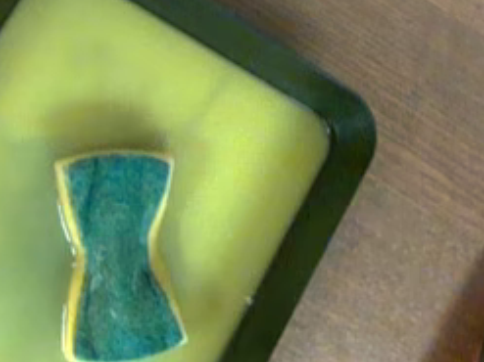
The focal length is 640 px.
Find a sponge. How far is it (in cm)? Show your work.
Position in the image: (124, 325)
Edge pixels: (116, 151), (125, 360)
Size in pixels = √((125 - 116)² + (360 - 151)²) = 209 px
True size ≈ 9.1 cm
Distance from the camera = focal length × true size / size in pixels = 640 × 9.1 / 209 = 27.9 cm
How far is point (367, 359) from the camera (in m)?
0.326
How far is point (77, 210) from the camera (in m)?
0.283
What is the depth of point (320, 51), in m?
0.342
